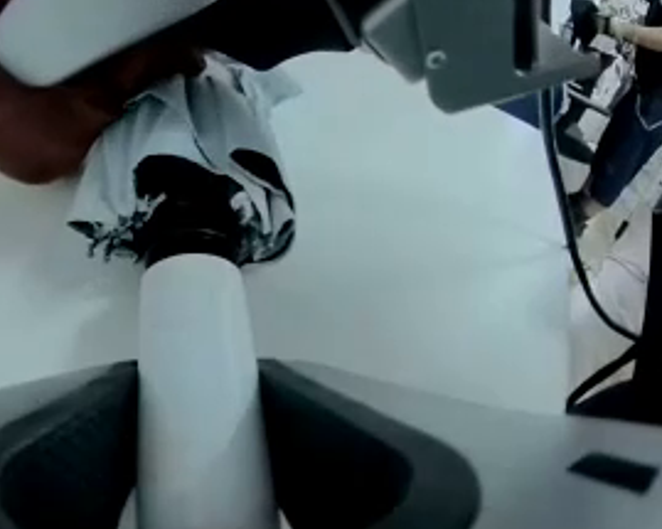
The depth of the point at x=456, y=183 is 269 millimeters.
Looking at the point at x=151, y=409 and the point at x=473, y=70, the camera sits closer to the point at x=151, y=409.
Relative to the point at x=50, y=271, the point at x=466, y=306 is further back by 70 millimeters.
In this image, the depth of the point at x=18, y=313 is roughly 102 millimeters.
The distance between the camera and the point at x=473, y=30 comes out to 109 millimeters.
